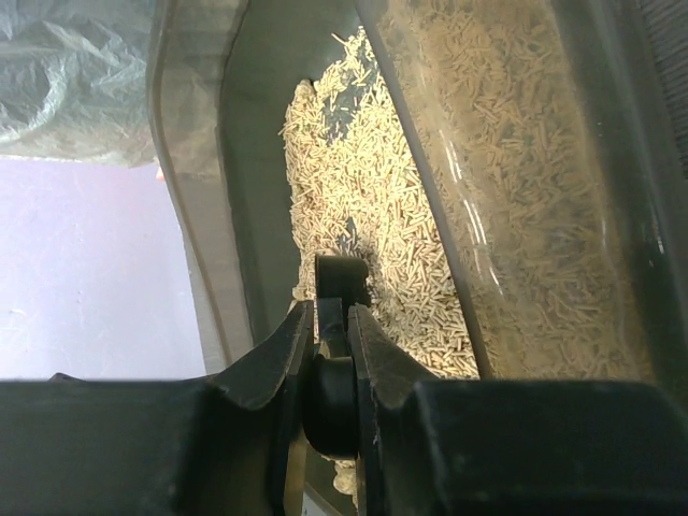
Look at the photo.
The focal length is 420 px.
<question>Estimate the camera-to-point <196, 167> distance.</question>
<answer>0.270 metres</answer>
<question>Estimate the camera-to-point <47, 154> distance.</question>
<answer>0.349 metres</answer>
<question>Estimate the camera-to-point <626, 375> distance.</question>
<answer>0.130 metres</answer>
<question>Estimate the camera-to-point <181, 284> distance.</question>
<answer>0.768 metres</answer>
